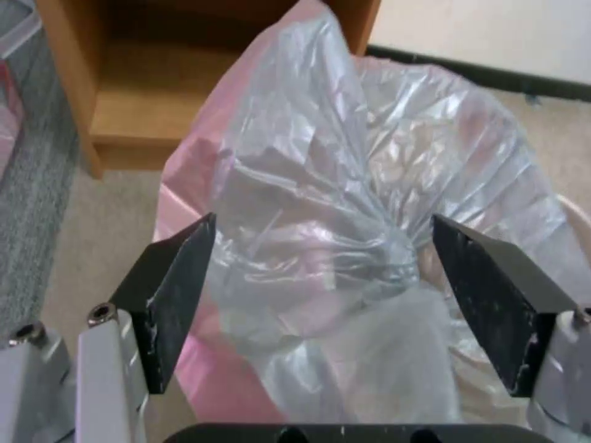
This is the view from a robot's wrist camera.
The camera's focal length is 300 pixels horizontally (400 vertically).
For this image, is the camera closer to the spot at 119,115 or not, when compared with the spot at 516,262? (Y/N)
N
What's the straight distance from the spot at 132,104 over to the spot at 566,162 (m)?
1.106
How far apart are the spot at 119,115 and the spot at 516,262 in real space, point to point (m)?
0.506
